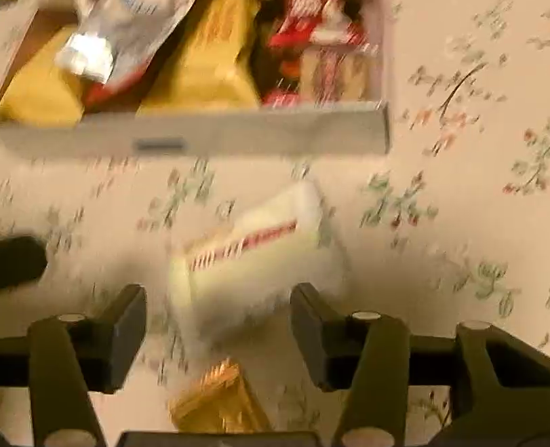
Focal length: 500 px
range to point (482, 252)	22.7 centimeters
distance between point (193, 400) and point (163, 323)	5.2 centimeters
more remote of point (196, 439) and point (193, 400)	Point (193, 400)
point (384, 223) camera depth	24.5 centimeters
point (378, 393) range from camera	7.1 centimeters
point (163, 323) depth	25.3 centimeters
